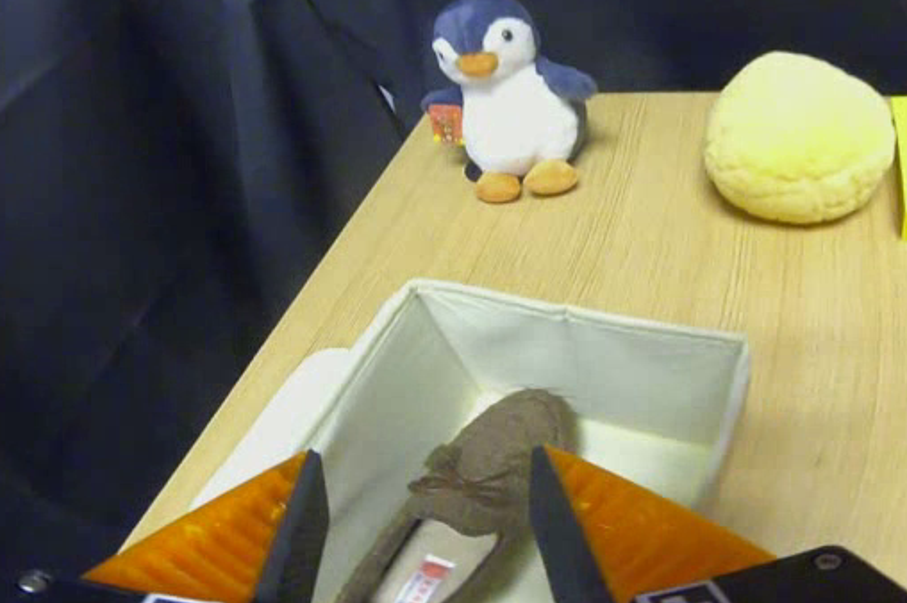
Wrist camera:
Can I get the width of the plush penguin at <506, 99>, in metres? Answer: 0.154 metres or so.
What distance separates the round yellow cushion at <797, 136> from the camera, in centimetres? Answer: About 37.1 centimetres.
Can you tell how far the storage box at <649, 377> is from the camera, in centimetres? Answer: 27.6 centimetres from the camera.
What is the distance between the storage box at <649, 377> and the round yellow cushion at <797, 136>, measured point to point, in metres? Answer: Around 0.251 metres, point to point.
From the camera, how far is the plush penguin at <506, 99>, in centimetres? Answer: It's roughly 53.0 centimetres from the lens.
